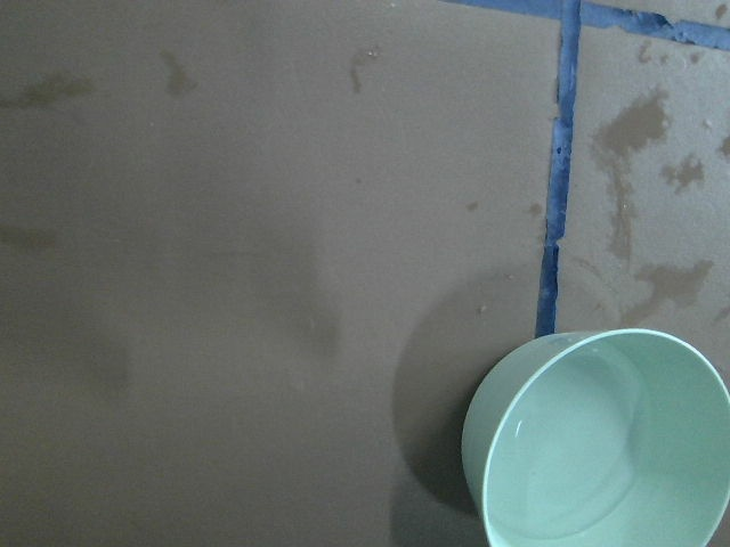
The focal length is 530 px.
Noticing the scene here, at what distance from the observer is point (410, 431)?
9.30 inches

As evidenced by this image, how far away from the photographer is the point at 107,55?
0.190 metres

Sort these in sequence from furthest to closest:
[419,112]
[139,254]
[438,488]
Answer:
[438,488], [419,112], [139,254]

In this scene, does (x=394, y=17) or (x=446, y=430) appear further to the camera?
(x=446, y=430)

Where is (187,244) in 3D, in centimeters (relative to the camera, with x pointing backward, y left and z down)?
(-20.4, 6.8, -1.2)

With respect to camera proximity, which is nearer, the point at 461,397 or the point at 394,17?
the point at 394,17

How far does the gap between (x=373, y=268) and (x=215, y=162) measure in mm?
76

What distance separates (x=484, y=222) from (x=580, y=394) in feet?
0.307

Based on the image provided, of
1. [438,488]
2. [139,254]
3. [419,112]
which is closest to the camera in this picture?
[139,254]

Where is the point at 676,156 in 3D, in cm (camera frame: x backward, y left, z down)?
(-25.5, -15.0, -5.8)

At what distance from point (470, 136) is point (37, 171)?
0.168 metres

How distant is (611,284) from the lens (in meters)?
0.254

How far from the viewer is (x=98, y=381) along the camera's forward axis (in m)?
0.202

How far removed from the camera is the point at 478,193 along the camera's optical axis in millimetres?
232

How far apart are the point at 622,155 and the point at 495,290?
0.088 meters

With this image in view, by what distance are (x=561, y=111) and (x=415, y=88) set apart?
2.73 inches

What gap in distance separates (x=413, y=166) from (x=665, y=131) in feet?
0.420

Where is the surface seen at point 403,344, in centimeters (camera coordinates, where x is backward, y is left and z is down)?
(-23.1, -1.6, 3.0)

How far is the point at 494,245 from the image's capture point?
9.31 inches

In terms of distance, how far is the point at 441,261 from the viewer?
0.231 m

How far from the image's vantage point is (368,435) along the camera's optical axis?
232 mm

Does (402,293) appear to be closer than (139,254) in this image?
No

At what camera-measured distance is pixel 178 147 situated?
7.86 inches
